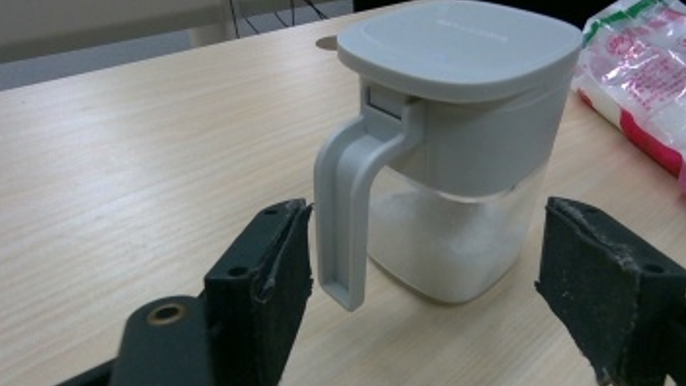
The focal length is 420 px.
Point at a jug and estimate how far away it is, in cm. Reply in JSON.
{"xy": [429, 172], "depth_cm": 15.3}
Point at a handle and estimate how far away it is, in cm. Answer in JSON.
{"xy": [377, 135], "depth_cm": 14.4}
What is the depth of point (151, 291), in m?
0.201
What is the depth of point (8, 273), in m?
0.203
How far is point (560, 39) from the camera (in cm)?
15.5
